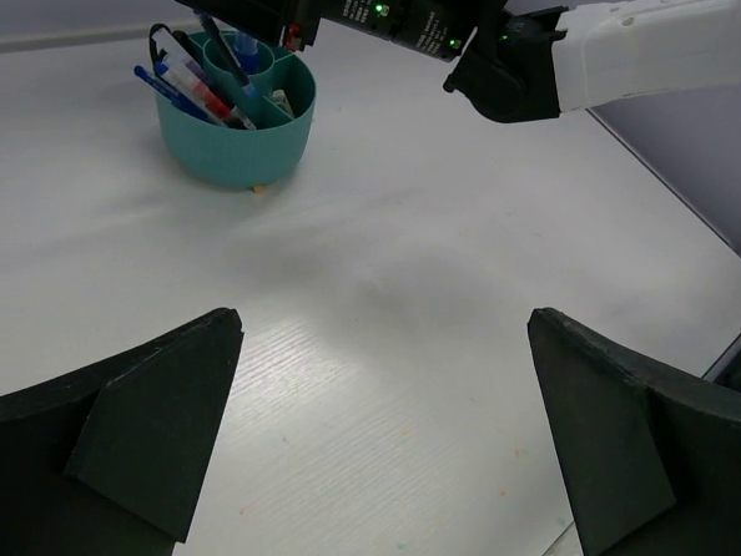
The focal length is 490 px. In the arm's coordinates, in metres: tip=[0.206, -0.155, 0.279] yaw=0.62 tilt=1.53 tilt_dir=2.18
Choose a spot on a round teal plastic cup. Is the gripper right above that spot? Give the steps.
Round teal plastic cup: at (231, 157)
Where the gripper would land: (292, 495)
Gap right in the picture ≈ -0.096 m
Gap up in the picture ≈ 0.264 m
Picture right, in the arm's axes = (cos(yaw), sin(yaw)) = (cos(0.62), sin(0.62)) = (0.814, 0.581)
Picture up, in the arm's axes = (-sin(yaw), cos(yaw)) = (-0.581, 0.814)
Move = gap right × picture right + gap up × picture up = -0.096 × (0.814, 0.581) + 0.264 × (-0.581, 0.814) = (-0.232, 0.159) m
Goal = tip + move = (0.206, -0.155) + (-0.232, 0.159) = (-0.026, 0.004) m
Distance to move = √((-0.232)² + 0.159²) = 0.281 m
Lined up (within 0.02 m)? 0.281 ≥ 0.02, so no
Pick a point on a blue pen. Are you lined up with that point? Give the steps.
Blue pen: at (156, 82)
Where the gripper would land: (292, 495)
Gap right in the picture ≈ -0.156 m
Gap up in the picture ≈ 0.271 m
Picture right, in the arm's axes = (cos(yaw), sin(yaw)) = (cos(0.62), sin(0.62)) = (0.814, 0.581)
Picture up, in the arm's axes = (-sin(yaw), cos(yaw)) = (-0.581, 0.814)
Move = gap right × picture right + gap up × picture up = -0.156 × (0.814, 0.581) + 0.271 × (-0.581, 0.814) = (-0.284, 0.130) m
Goal = tip + move = (0.206, -0.155) + (-0.284, 0.130) = (-0.078, -0.025) m
Distance to move = √((-0.284)² + 0.130²) = 0.312 m
Lined up (within 0.02 m)? 0.312 ≥ 0.02, so no
